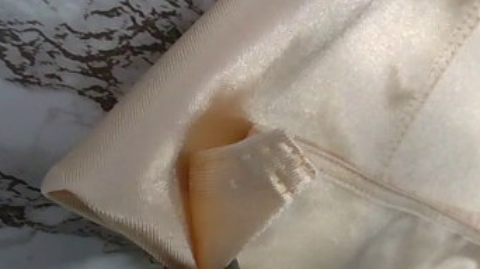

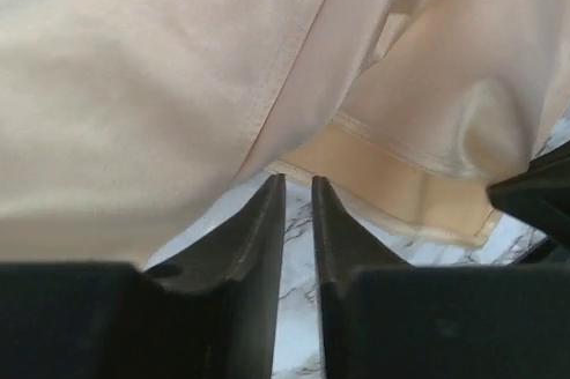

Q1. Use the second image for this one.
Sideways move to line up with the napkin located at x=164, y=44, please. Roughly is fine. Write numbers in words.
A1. Five centimetres left.

